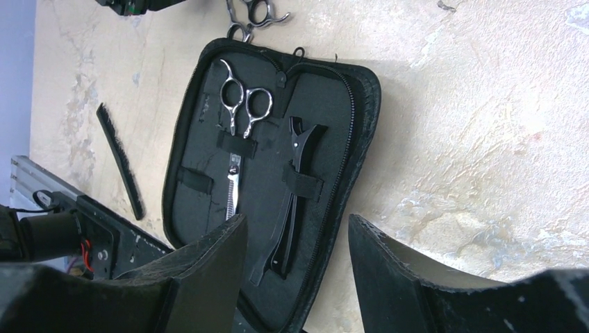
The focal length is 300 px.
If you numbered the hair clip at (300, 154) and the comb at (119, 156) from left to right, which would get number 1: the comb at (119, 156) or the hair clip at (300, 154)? the comb
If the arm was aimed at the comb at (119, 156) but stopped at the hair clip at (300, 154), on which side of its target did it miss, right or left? right
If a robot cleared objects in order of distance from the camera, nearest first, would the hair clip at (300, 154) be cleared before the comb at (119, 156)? yes
